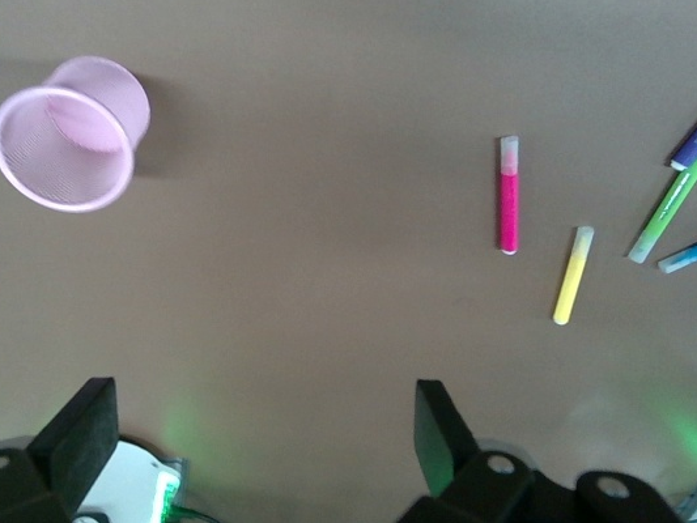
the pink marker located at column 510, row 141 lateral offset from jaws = right: 206 millimetres
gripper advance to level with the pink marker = 312 millimetres
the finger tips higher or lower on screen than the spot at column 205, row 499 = higher
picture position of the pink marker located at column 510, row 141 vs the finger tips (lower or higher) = higher
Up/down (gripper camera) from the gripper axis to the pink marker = up
